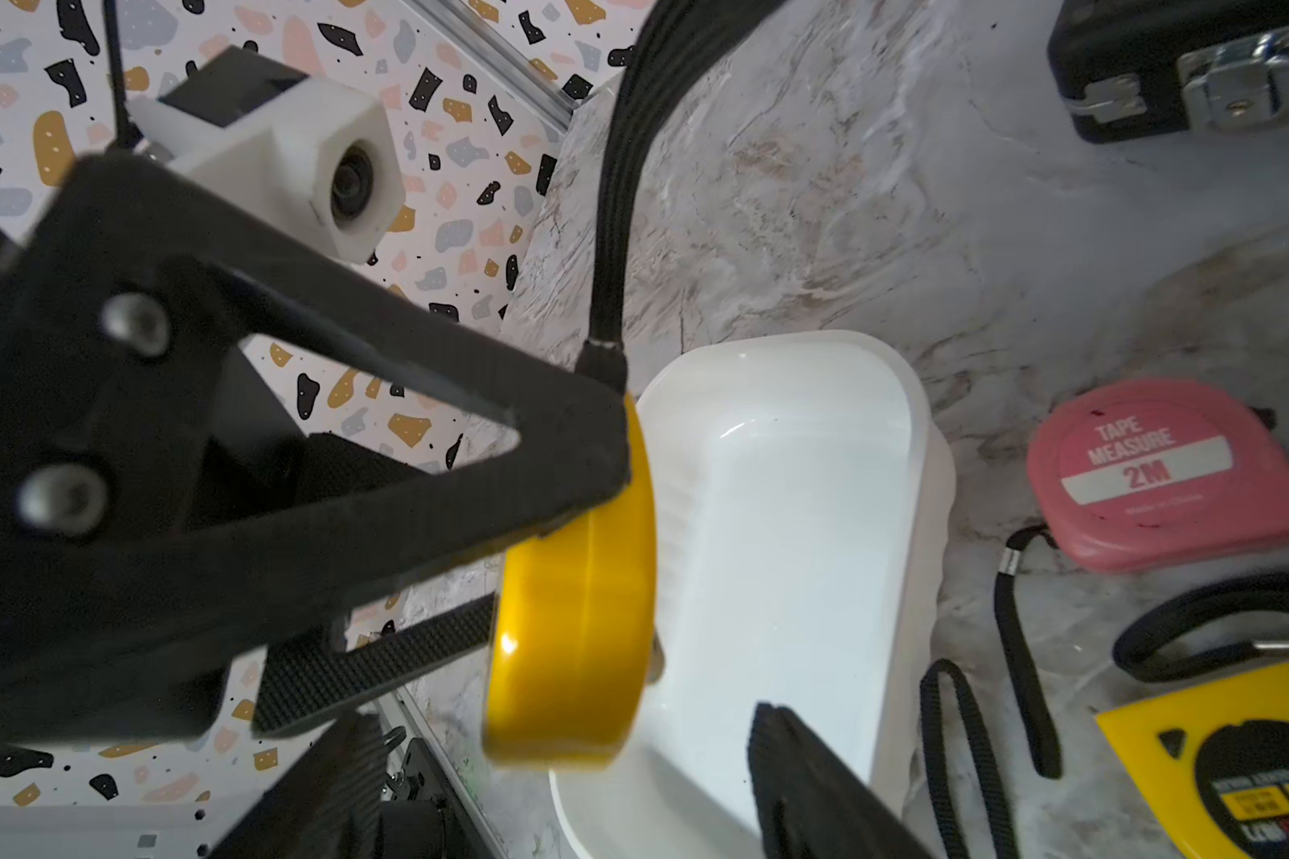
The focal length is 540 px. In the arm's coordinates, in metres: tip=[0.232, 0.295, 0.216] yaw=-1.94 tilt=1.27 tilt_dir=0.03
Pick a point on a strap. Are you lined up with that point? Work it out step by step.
Strap: at (935, 757)
Where the gripper would land if lowered straight down: (996, 791)
Gap right in the image ≈ -0.014 m
Gap up in the image ≈ 0.011 m
Image right, in the arm's axes = (cos(yaw), sin(yaw)) = (cos(-1.94), sin(-1.94)) = (-0.361, -0.933)
Image up, in the arm's axes = (-sin(yaw), cos(yaw)) = (0.933, -0.361)
Move = gap right × image right + gap up × image up = -0.014 × (-0.361, -0.933) + 0.011 × (0.933, -0.361) = (0.015, 0.009) m
New position = tip + move = (0.232, 0.295) + (0.015, 0.009) = (0.247, 0.304) m
Distance to move = √(0.015² + 0.009²) = 0.017 m
Lined up (within 0.02 m)? 0.017 < 0.02, so yes
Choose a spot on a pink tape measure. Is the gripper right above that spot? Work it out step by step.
Pink tape measure: at (1166, 479)
Where the gripper would land if lowered straight down: (996, 791)
Gap right in the image ≈ 0.084 m
Gap up in the image ≈ 0.077 m
Image right, in the arm's axes = (cos(yaw), sin(yaw)) = (cos(-1.94), sin(-1.94)) = (-0.361, -0.933)
Image up, in the arm's axes = (-sin(yaw), cos(yaw)) = (0.933, -0.361)
Move = gap right × image right + gap up × image up = 0.084 × (-0.361, -0.933) + 0.077 × (0.933, -0.361) = (0.042, -0.106) m
New position = tip + move = (0.232, 0.295) + (0.042, -0.106) = (0.274, 0.189) m
Distance to move = √(0.042² + (-0.106)²) = 0.114 m
Lined up (within 0.02 m)? 0.114 ≥ 0.02, so no
